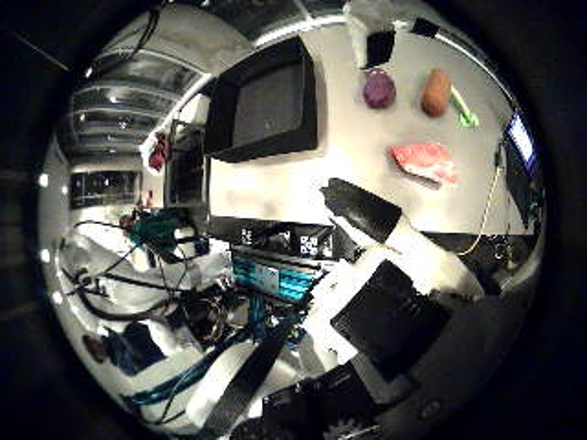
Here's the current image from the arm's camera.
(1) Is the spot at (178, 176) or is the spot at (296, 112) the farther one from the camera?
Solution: the spot at (178, 176)
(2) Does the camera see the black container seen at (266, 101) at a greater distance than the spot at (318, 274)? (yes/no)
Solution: yes
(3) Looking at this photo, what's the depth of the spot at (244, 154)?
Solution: roughly 413 mm
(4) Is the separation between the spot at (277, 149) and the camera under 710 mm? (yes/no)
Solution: yes
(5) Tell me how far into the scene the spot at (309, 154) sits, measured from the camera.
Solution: roughly 391 mm
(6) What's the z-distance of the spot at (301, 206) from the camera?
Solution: roughly 416 mm
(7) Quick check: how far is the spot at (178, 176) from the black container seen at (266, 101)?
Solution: roughly 2586 mm
